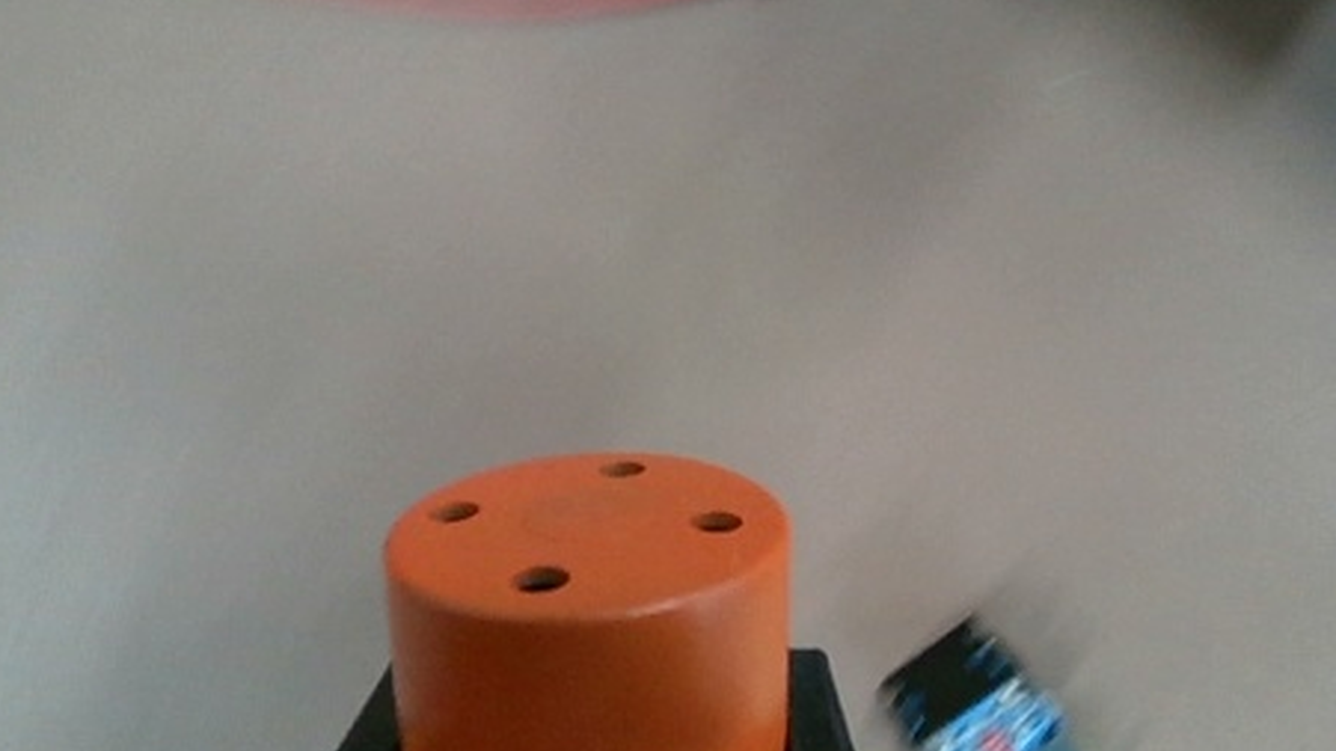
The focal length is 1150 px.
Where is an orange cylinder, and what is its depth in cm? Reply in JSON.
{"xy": [586, 696], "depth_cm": 10.6}
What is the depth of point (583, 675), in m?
0.10
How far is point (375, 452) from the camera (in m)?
0.27
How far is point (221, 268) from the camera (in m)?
0.25
